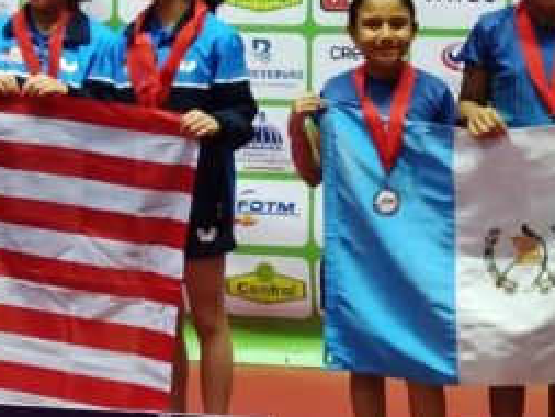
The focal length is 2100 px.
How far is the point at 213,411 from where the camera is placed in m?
6.19

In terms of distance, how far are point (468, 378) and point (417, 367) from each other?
141 millimetres

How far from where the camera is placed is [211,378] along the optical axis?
20.2ft

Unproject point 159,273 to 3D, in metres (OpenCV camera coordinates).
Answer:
(-0.33, 0.18, 5.93)

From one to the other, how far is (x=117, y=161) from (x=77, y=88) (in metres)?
0.31

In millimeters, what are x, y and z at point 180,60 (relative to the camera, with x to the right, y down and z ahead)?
(-272, -419, 5978)

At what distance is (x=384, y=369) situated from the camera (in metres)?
5.76

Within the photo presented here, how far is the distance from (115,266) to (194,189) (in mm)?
310

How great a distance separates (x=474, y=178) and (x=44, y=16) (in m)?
1.40

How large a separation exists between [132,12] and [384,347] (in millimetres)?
2364

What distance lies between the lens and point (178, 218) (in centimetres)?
588

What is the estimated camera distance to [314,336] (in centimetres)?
775

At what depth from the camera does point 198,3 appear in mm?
6074

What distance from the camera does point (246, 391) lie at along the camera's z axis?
23.8ft

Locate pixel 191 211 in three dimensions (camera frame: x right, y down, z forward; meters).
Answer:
(-0.24, 0.01, 5.96)

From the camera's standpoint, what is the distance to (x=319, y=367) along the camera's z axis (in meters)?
7.54

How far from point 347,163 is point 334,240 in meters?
0.22

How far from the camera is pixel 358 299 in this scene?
5.79 metres
